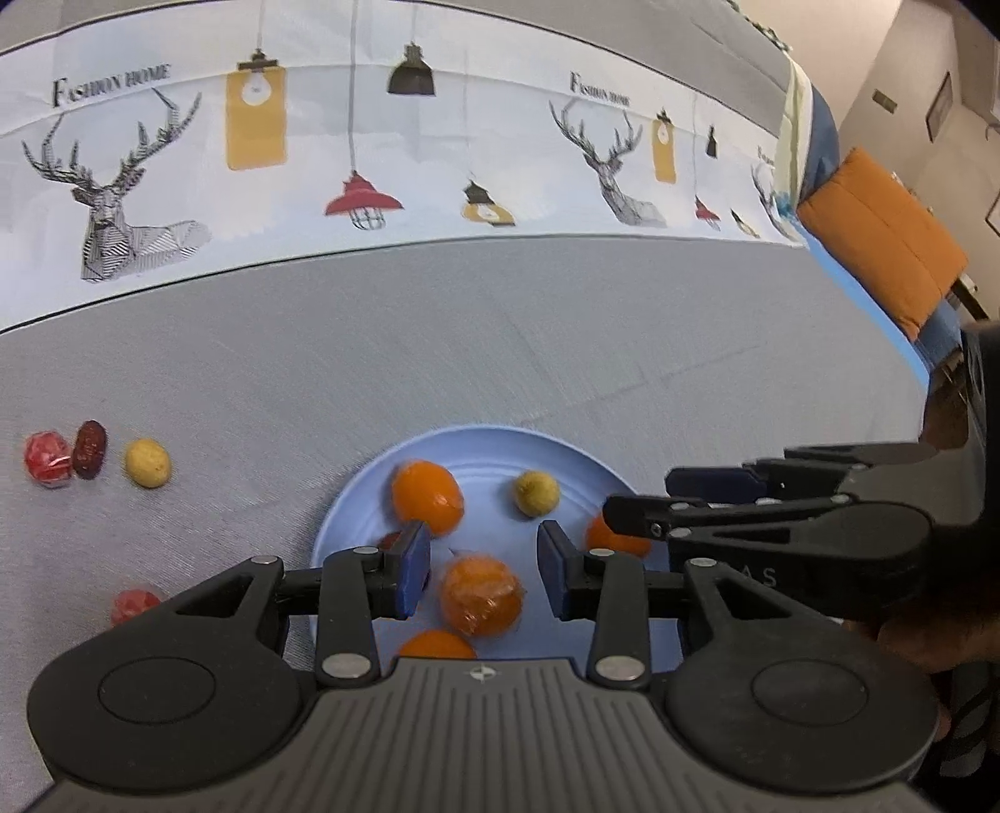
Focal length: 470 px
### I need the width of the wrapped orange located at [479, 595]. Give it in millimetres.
38 millimetres

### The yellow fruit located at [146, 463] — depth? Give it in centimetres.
19.6 centimetres

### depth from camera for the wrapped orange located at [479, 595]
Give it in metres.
0.195 metres

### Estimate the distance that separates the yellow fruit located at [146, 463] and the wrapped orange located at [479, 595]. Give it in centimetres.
18.3 centimetres

